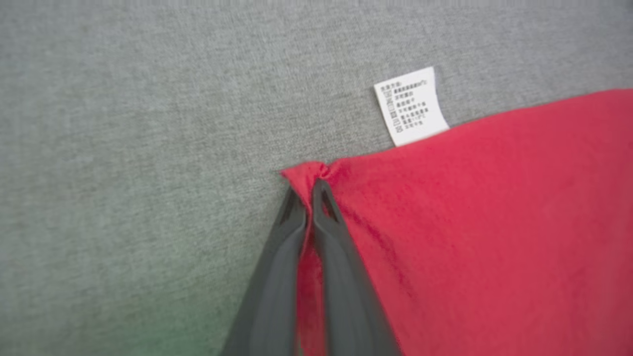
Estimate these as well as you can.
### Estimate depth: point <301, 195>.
Estimated at 3.5 in.

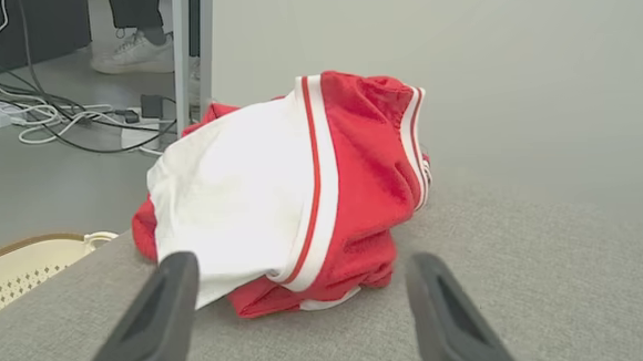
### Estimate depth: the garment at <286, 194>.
Estimated at 11.7 in.

